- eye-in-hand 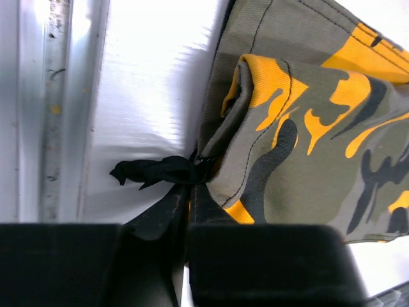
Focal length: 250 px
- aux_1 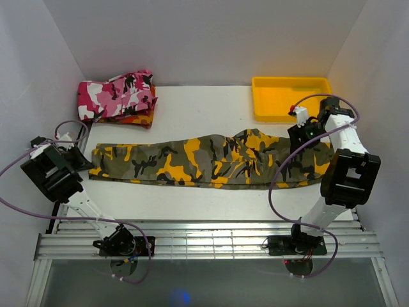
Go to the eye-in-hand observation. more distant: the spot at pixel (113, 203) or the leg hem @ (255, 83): The spot at pixel (113, 203)
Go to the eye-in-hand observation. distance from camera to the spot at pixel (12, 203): 12.3 cm
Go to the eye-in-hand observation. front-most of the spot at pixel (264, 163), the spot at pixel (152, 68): The spot at pixel (152, 68)
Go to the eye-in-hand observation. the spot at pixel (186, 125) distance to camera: 13.4 cm
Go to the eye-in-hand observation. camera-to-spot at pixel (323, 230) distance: 3.5 cm
